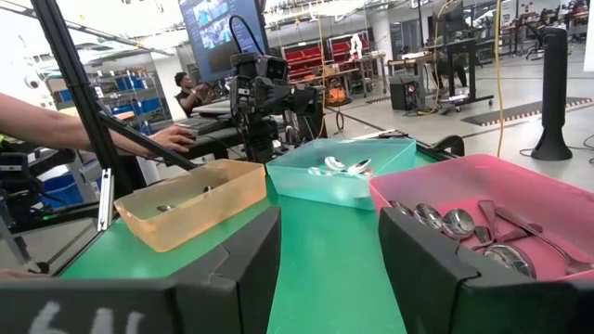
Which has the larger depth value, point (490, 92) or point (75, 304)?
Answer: Point (490, 92)
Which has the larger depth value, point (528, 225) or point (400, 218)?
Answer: Point (528, 225)
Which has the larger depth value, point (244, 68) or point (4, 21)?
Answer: Point (4, 21)
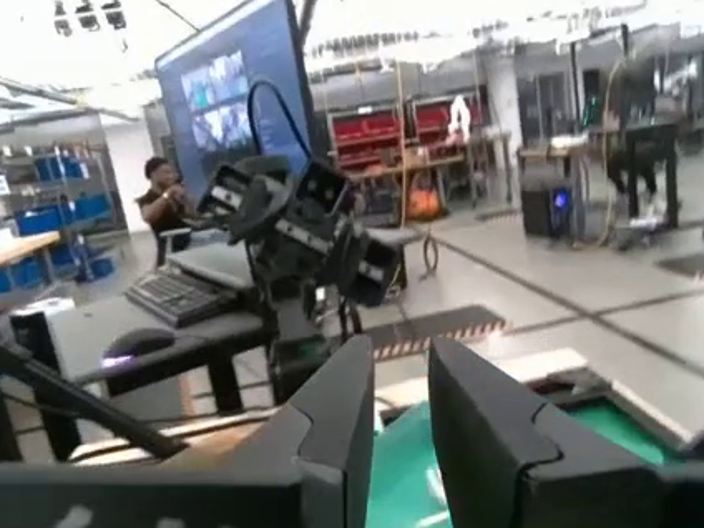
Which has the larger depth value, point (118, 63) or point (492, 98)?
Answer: Point (492, 98)
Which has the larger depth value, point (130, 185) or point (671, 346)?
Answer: Point (130, 185)
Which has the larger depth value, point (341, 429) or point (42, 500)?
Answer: Point (341, 429)
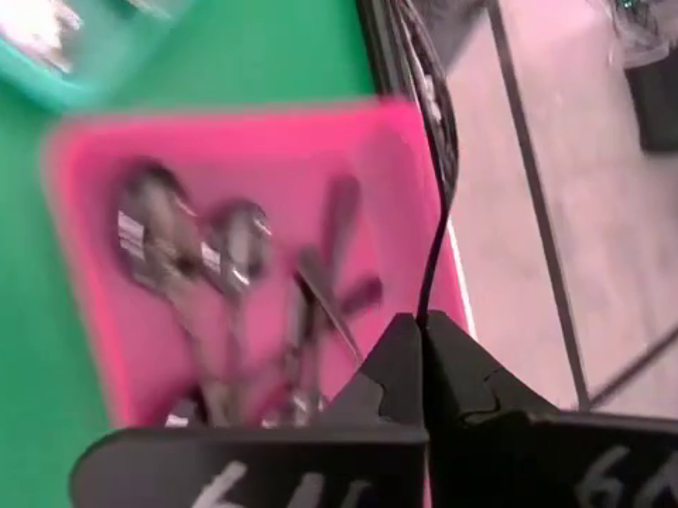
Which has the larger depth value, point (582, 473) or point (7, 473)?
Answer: Point (7, 473)
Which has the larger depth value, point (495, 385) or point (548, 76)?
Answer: Point (548, 76)
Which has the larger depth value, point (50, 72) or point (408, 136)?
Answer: Point (408, 136)
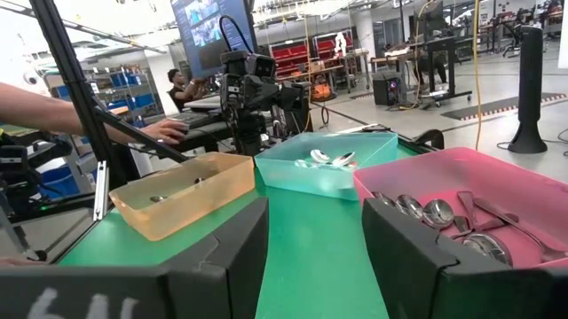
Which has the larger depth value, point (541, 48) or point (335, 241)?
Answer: Point (541, 48)
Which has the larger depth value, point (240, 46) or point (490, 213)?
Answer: Point (240, 46)
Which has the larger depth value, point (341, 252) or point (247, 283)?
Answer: Point (341, 252)
